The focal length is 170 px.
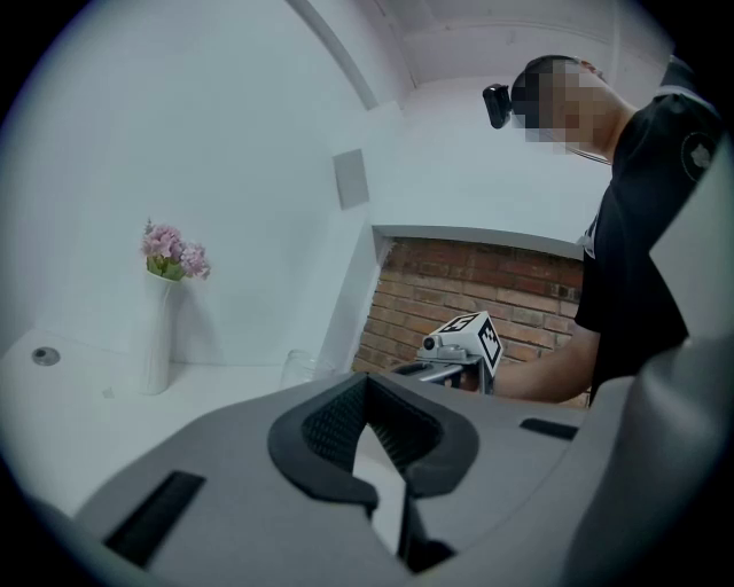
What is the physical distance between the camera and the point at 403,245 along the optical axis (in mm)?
749

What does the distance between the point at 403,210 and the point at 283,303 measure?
552 millimetres

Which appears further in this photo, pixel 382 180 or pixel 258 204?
pixel 382 180

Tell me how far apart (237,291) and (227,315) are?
0.250 feet

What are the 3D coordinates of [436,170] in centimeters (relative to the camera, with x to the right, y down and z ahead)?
(29.1, -51.0, 60.2)

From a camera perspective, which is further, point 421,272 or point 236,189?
point 421,272

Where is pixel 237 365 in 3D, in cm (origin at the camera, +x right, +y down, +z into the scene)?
(-40.7, 23.0, 45.5)

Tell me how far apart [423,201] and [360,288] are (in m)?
0.415

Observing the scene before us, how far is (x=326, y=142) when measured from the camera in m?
0.559

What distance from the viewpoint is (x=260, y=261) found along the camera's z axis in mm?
481

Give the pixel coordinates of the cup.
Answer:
[299,368]

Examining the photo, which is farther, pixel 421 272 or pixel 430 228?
pixel 421 272

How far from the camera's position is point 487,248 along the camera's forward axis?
0.574 m

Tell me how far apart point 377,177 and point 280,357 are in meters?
0.794

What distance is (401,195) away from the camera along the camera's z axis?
0.634m

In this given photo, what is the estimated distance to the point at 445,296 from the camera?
2.005 ft

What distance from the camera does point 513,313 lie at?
1.586 feet

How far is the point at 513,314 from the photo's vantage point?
19.00 inches
